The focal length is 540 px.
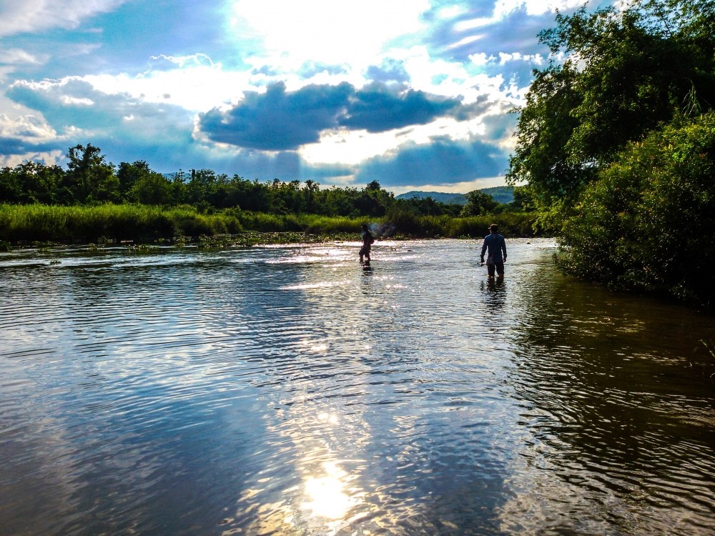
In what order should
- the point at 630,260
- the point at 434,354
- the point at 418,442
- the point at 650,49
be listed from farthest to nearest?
the point at 650,49
the point at 630,260
the point at 434,354
the point at 418,442

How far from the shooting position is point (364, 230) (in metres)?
30.3

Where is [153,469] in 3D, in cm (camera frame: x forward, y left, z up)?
(511, 195, -192)

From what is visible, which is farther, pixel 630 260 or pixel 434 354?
pixel 630 260

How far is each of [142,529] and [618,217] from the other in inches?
676

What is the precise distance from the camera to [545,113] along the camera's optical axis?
3086 centimetres

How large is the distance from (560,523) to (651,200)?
13.1 m

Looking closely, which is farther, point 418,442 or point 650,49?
point 650,49

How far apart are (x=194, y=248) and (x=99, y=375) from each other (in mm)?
44728

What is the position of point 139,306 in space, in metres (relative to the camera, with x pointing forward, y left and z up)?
(15.52, 6.33, -1.11)

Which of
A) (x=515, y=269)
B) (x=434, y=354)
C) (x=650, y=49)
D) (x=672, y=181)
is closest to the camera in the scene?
(x=434, y=354)

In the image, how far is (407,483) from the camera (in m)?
4.81

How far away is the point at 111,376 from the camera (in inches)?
326

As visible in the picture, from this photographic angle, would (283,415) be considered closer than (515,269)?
Yes

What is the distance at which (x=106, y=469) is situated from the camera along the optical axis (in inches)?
201

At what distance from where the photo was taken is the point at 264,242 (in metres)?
60.8

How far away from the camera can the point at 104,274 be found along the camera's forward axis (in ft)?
83.4

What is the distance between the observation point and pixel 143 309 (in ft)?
48.7

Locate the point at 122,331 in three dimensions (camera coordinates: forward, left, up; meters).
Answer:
(11.88, 5.20, -1.40)

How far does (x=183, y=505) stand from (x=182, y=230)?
6763 centimetres

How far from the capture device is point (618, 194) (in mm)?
18234

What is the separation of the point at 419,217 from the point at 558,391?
240 feet

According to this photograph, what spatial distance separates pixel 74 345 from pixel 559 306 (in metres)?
12.2
